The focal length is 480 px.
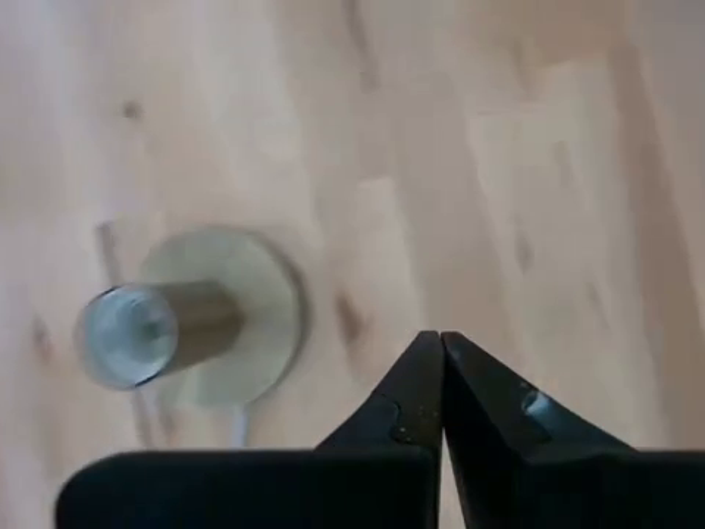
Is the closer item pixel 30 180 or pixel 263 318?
pixel 263 318

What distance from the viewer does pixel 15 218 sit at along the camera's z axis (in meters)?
0.308

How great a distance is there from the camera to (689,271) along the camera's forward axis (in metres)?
0.209

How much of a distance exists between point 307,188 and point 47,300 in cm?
17.5

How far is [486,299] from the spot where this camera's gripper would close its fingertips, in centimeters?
13.5

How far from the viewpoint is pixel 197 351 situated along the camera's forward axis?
0.221m

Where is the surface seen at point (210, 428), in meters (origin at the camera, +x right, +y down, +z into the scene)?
(-0.078, 0.091, 0.273)

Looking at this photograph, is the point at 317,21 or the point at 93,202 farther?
the point at 93,202

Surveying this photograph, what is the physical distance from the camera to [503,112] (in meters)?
0.234

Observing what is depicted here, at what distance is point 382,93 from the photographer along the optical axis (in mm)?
250

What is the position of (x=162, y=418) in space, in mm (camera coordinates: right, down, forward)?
(-107, 87, 282)

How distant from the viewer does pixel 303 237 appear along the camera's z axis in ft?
0.856

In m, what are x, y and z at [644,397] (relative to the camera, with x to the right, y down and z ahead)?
(0.137, 0.063, 0.213)

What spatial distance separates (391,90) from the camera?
0.248 metres

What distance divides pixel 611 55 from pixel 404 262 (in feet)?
0.470

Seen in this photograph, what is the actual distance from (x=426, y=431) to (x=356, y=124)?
0.701ft

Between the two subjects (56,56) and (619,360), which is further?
(56,56)

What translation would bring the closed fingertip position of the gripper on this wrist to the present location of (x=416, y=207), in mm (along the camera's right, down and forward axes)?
(13, -47, 137)

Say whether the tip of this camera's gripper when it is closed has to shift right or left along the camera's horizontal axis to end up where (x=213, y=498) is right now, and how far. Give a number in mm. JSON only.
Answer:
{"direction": "left", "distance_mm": 31}

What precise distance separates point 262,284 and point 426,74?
141 millimetres

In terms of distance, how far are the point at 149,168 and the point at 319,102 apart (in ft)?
0.350

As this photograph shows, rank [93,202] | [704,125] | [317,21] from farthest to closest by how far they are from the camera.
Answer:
[93,202], [317,21], [704,125]

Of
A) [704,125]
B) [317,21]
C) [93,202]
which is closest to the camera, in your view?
[704,125]

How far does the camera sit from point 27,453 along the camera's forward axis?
306mm

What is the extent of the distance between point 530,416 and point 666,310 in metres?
0.192

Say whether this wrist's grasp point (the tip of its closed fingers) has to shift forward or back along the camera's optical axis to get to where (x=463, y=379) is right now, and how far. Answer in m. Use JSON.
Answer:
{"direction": "back", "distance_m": 0.028}

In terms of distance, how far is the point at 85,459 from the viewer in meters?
0.295
